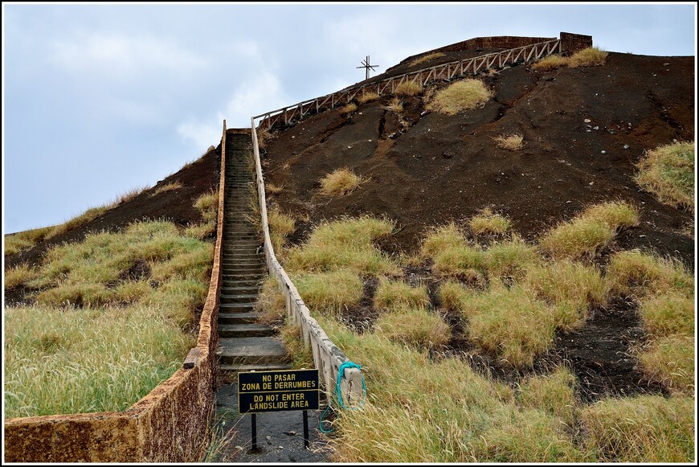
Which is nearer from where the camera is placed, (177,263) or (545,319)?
(545,319)

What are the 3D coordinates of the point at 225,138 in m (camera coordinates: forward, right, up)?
(26.52, -6.31, 4.82)

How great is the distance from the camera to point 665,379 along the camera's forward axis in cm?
714

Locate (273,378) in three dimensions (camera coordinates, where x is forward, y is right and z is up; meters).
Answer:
(5.72, -0.83, -1.59)

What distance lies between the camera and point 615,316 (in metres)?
9.59

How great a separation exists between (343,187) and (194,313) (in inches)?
364

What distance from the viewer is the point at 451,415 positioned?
5.44 m

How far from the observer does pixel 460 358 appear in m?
8.40

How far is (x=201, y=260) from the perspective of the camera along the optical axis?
49.0ft

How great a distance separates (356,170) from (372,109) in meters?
7.30

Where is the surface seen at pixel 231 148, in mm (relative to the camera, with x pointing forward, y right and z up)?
(26406, -5958, 4311)

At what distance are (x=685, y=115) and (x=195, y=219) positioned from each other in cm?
1873

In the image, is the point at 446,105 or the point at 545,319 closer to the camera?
the point at 545,319

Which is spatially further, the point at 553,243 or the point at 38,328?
the point at 553,243

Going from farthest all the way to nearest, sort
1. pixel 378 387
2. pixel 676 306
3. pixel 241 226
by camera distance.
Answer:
1. pixel 241 226
2. pixel 676 306
3. pixel 378 387

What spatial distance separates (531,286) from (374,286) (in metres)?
3.44

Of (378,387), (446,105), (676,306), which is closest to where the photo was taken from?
(378,387)

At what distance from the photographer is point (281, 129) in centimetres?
2783

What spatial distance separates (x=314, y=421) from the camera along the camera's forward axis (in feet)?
22.2

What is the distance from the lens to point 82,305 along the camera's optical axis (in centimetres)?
1280

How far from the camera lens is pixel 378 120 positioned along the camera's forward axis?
2517 centimetres

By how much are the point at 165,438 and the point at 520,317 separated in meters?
6.58

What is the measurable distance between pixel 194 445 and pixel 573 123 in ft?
62.1
